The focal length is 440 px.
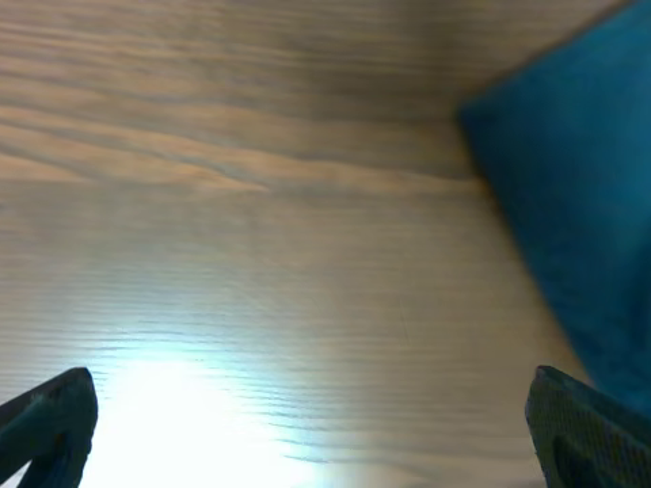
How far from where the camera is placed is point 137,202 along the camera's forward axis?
25.8cm

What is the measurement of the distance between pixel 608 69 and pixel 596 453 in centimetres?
29.0

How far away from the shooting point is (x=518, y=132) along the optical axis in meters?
0.283

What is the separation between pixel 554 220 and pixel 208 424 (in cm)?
25.0

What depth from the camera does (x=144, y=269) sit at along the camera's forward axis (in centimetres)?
25.9

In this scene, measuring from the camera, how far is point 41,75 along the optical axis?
0.824ft

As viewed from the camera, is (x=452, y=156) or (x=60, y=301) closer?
(x=60, y=301)

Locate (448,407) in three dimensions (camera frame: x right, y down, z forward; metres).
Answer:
(0.078, 0.104, 0.283)

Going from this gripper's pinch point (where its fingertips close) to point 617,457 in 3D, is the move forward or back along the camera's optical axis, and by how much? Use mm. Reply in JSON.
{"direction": "back", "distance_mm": 26}

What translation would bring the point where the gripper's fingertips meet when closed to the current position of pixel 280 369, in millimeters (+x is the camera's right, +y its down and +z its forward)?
(-24, 42, 175)

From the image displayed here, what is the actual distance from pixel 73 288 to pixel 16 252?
3.9cm

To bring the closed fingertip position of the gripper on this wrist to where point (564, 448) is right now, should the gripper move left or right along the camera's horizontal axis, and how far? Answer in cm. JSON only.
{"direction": "right", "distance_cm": 4.8}

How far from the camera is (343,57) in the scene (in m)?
0.274

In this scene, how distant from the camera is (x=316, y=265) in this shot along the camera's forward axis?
0.272 metres

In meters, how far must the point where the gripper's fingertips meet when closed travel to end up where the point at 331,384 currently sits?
0.186

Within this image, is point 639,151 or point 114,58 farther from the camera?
point 639,151

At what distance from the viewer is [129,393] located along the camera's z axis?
25.8cm

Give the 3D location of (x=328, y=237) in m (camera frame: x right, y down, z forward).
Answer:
(0.002, -0.004, 0.273)

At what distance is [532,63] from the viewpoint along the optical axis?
285 millimetres

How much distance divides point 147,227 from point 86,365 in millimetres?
90

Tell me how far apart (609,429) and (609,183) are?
26.3 cm

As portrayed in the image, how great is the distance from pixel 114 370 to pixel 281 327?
4.03 inches

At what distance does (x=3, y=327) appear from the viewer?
249 mm

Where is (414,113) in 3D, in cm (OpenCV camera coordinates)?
(5.6, -8.3, 28.0)
